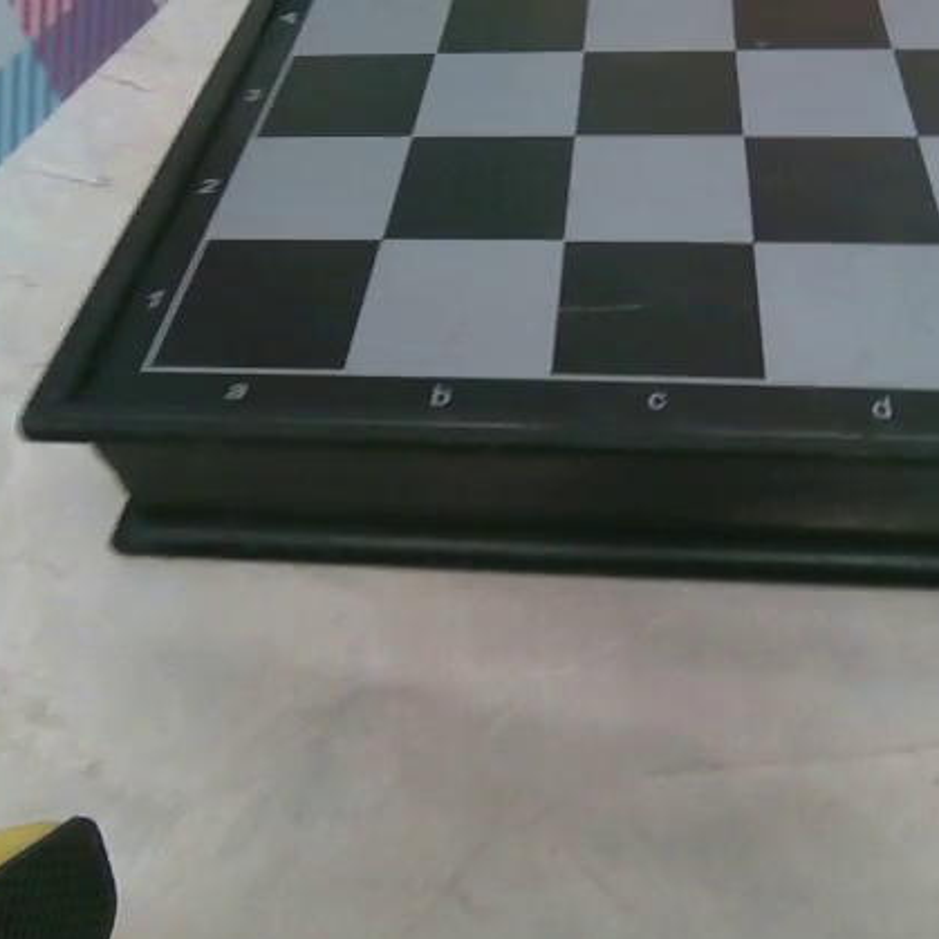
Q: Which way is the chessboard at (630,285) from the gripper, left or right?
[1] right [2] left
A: 1
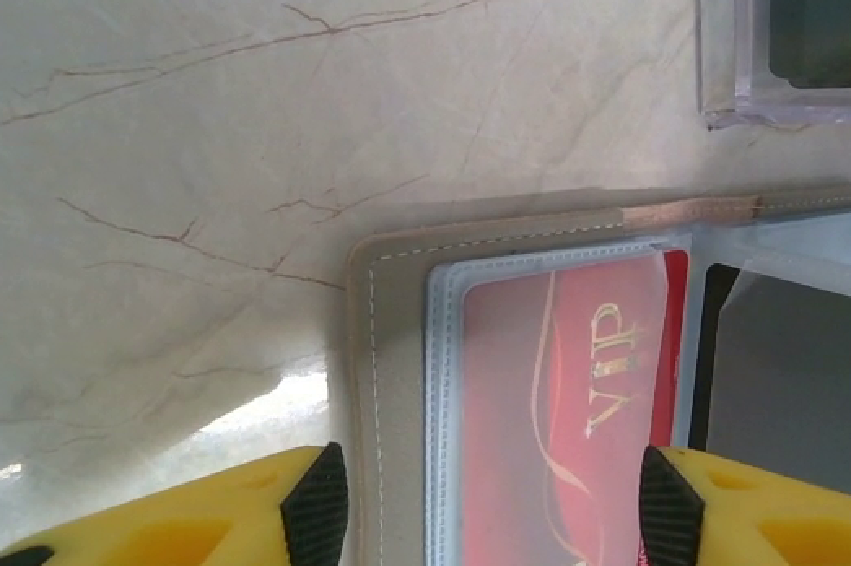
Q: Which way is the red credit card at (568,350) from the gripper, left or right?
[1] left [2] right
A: 2
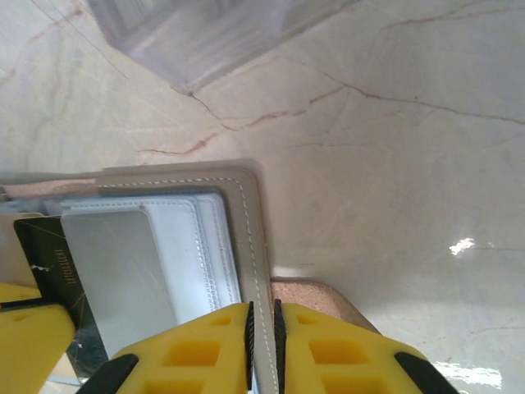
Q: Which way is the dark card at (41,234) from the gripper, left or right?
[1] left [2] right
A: 1
